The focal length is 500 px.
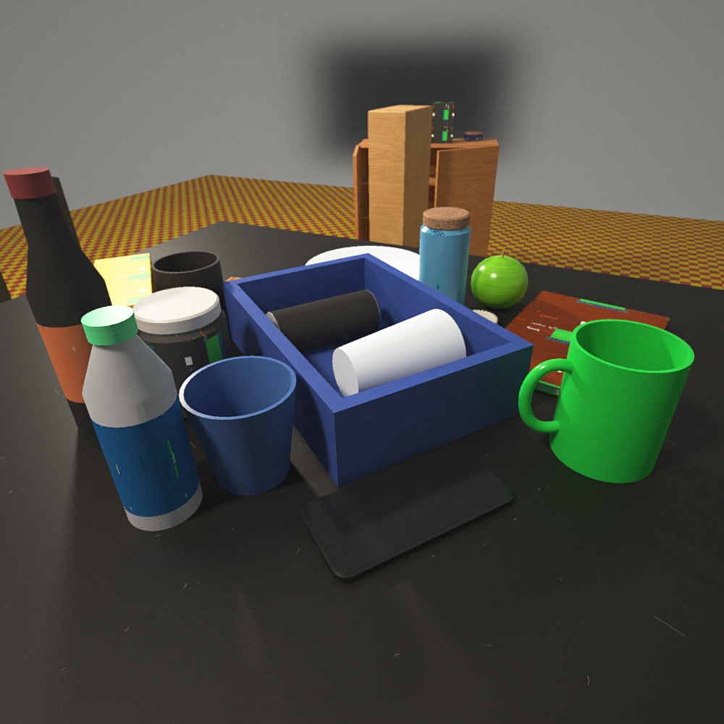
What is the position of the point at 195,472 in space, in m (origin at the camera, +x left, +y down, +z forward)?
(0.128, 0.085, 0.386)

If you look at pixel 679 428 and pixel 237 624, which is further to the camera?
pixel 679 428

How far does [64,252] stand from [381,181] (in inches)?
61.26

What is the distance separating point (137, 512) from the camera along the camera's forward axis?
364 millimetres

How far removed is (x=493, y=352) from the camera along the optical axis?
0.44m

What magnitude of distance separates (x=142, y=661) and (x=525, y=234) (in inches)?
157.62

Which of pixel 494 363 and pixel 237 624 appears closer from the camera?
pixel 237 624

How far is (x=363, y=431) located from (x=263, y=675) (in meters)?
0.17

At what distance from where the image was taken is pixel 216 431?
35.5 centimetres

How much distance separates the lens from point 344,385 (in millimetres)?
484

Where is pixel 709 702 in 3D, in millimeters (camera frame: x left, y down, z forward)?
(-185, 181, 267)

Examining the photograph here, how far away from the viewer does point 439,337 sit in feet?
1.58

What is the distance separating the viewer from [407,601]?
1.050ft

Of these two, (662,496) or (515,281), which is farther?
(515,281)

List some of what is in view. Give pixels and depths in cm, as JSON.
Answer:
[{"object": "mug", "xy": [611, 399], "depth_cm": 37.1}, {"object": "bottle", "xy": [58, 284], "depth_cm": 39.6}]

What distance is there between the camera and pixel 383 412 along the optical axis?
39.4 centimetres

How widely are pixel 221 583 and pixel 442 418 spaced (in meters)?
0.21

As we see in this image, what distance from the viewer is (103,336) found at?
0.997 feet
